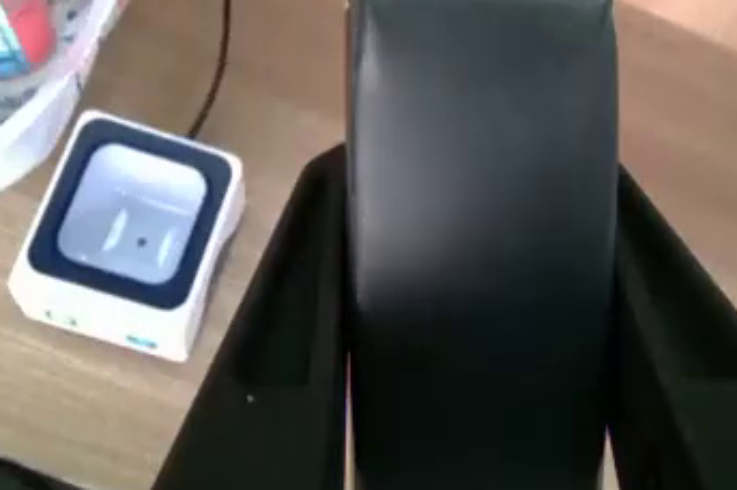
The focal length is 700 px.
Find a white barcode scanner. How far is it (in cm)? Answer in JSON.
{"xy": [134, 226], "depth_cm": 38.4}
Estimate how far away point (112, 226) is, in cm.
38.1
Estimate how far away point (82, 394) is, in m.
0.40
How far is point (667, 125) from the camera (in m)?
0.56
